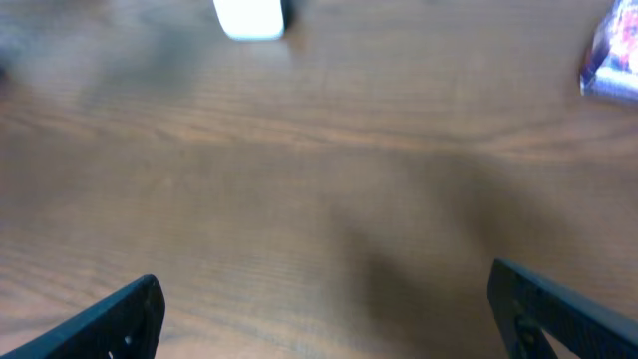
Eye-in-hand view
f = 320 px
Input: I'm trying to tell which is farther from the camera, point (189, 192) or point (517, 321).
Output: point (189, 192)
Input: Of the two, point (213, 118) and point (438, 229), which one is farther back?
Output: point (213, 118)
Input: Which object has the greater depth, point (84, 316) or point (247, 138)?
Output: point (247, 138)
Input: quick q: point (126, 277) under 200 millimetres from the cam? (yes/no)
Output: no
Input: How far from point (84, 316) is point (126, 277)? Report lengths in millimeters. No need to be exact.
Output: 231 millimetres
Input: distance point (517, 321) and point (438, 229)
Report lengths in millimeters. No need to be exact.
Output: 173 millimetres
